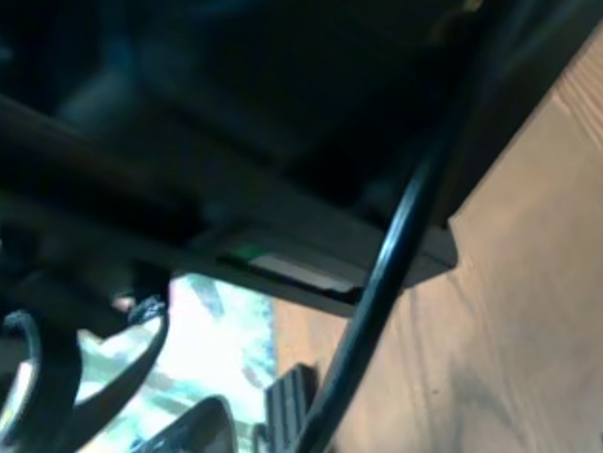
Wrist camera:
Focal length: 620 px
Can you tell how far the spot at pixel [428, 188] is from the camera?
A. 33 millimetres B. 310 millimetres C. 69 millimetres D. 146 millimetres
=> C.
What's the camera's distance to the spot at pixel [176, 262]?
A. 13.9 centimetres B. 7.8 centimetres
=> B.
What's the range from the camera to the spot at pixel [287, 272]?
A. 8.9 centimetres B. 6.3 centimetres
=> A.
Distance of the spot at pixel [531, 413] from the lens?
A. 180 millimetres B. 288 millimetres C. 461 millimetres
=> C.
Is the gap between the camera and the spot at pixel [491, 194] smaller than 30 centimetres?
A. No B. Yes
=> A.
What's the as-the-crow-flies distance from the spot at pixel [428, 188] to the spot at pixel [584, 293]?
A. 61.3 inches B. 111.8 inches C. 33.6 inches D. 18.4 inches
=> D.
